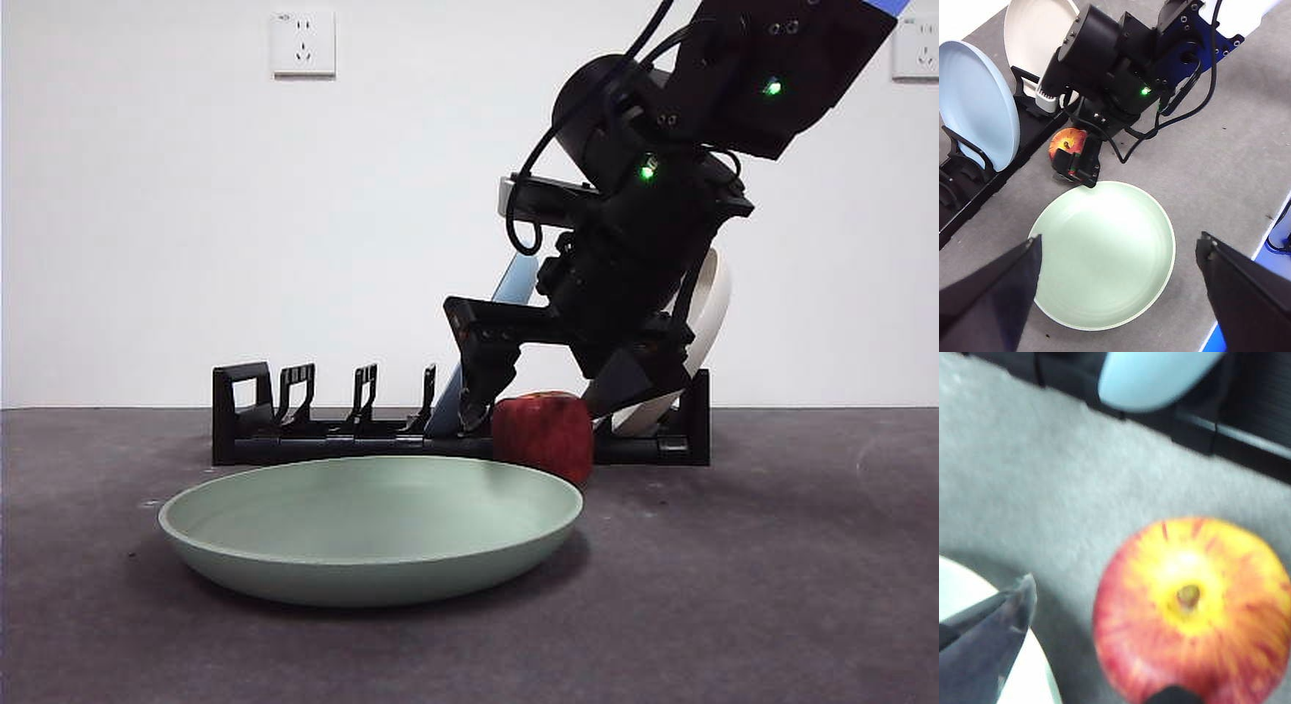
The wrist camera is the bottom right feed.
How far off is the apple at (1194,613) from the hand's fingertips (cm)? That's about 2.3 cm.
